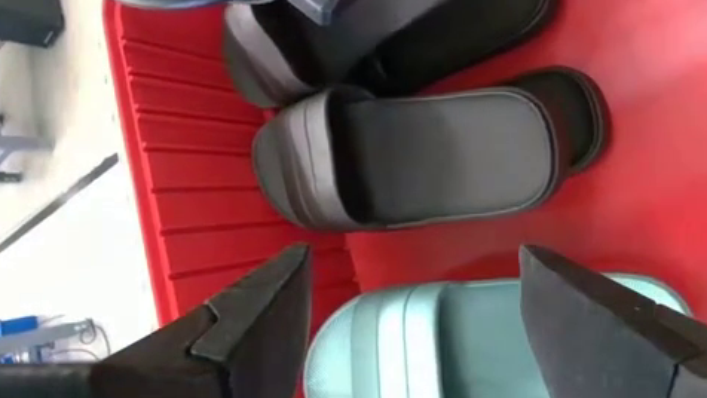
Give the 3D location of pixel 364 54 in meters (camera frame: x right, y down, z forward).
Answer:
(0.008, -0.101, 0.333)

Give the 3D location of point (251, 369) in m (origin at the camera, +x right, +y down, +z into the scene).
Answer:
(-0.014, 0.023, 0.067)

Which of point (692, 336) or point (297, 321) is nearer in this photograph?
point (692, 336)

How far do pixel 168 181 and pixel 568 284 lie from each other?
330 mm

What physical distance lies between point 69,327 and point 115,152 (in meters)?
1.03

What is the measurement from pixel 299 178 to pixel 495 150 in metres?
0.15

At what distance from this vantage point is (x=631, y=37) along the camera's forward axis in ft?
1.04

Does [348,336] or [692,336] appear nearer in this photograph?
[692,336]

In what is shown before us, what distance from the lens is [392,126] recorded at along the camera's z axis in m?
0.32

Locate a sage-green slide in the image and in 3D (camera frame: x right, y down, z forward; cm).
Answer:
(495, 360), at (8.9, 10.0, 29.8)

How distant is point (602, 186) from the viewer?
333 millimetres

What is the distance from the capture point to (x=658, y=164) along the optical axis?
311 mm

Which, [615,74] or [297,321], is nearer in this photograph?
[297,321]

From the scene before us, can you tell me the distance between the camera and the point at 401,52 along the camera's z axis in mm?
401

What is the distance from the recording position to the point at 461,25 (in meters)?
0.37

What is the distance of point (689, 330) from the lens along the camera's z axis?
64 mm

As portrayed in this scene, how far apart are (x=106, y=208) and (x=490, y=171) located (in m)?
2.83

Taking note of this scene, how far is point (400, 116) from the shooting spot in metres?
0.32
